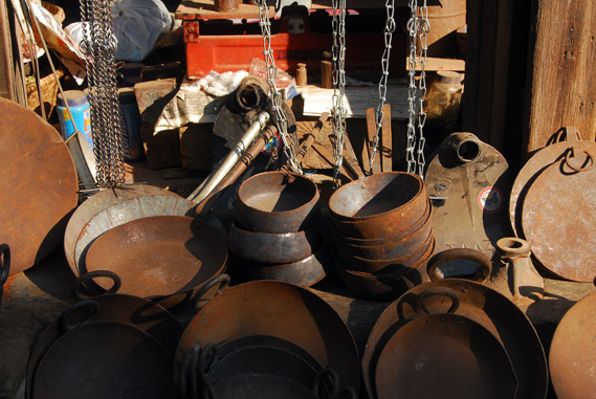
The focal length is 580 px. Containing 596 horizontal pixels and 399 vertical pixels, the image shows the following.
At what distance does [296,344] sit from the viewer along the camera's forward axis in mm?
2637

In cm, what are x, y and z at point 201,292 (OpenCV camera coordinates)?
(-45, 44, 270)

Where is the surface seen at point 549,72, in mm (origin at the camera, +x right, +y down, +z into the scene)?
(1418, -715, 3275)

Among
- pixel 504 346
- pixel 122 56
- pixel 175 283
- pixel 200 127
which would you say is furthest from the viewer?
pixel 122 56

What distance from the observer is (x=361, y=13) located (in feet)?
17.3

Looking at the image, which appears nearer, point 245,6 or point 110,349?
point 110,349

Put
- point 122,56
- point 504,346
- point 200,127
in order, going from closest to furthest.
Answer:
point 504,346, point 200,127, point 122,56

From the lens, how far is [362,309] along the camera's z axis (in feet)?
9.58

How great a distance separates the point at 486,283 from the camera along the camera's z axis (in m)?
2.84

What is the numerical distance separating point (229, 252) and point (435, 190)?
123 centimetres

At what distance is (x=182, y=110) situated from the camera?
480cm

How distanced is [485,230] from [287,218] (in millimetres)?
1165

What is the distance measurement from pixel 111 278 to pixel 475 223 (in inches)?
77.7

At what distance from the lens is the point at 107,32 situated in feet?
11.6

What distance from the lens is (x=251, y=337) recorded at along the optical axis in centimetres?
263

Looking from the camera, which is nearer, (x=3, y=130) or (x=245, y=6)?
(x=3, y=130)

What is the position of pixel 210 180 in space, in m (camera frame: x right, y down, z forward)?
(-0.56, -0.12, 3.71)

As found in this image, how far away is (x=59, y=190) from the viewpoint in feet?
11.1

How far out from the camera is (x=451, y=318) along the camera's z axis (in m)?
2.48

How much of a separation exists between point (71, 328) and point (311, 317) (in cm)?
109

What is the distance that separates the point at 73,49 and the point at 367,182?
141 inches

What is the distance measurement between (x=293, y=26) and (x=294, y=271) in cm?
278

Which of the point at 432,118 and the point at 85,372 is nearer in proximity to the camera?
the point at 85,372
